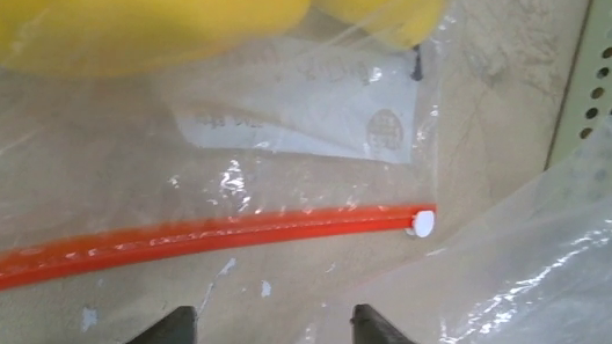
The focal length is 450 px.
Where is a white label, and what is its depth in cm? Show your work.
Location: (281, 95)
Edge pixels: (284, 151), (294, 38)
Size in the image = √((294 − 284)² + (151 − 38)²) = 113 px
True size ≈ 4.6 cm
Distance = focal length × true size / size in the image = 450 × 4.6 / 113 = 18.3 cm
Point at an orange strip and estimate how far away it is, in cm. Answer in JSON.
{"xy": [100, 251], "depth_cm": 14.6}
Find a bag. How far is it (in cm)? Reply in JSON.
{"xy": [498, 278], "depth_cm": 30.5}
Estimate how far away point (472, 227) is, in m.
0.284
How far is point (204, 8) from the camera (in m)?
0.097
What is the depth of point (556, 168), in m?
0.321
